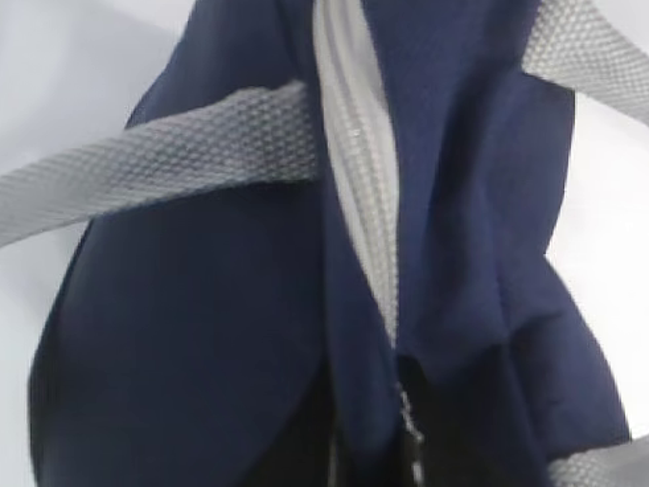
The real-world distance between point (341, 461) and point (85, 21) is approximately 12.3 in.
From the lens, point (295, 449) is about 3.4 in away.
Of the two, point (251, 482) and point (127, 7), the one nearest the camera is point (251, 482).
